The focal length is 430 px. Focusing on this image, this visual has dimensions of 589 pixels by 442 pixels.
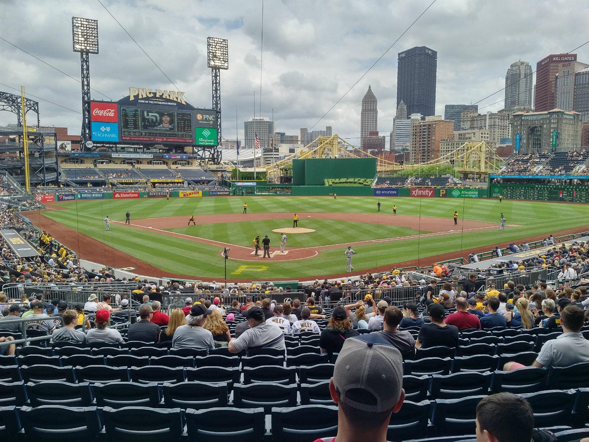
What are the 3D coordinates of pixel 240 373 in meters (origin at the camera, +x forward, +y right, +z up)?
(5.68, -0.71, -2.00)

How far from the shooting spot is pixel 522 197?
70.6 metres

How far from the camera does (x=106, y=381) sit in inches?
226

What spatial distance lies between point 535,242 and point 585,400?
2921cm

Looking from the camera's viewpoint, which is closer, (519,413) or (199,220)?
(519,413)

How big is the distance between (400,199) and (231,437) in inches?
2644

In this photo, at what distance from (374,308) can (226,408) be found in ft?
26.3

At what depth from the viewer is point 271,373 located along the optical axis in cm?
554

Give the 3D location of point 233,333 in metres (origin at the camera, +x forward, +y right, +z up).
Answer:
(9.59, -1.35, -2.48)

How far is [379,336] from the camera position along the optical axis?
7.67ft

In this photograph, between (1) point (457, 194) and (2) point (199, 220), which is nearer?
(2) point (199, 220)

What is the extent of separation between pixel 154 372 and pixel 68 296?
11.8 meters

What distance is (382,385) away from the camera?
2.02 meters

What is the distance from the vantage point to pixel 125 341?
8.37 meters

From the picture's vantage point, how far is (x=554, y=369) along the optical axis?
5125 millimetres

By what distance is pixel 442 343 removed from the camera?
6.59m

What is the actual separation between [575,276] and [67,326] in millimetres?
17215

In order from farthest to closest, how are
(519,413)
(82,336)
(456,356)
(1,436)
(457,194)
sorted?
(457,194) → (82,336) → (456,356) → (1,436) → (519,413)

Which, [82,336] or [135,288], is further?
[135,288]

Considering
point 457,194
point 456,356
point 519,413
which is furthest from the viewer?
point 457,194

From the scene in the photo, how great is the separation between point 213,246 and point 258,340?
24.9 metres

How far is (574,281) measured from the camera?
16.1m

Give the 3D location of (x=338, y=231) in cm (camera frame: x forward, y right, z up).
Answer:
(3681, 371, -90)
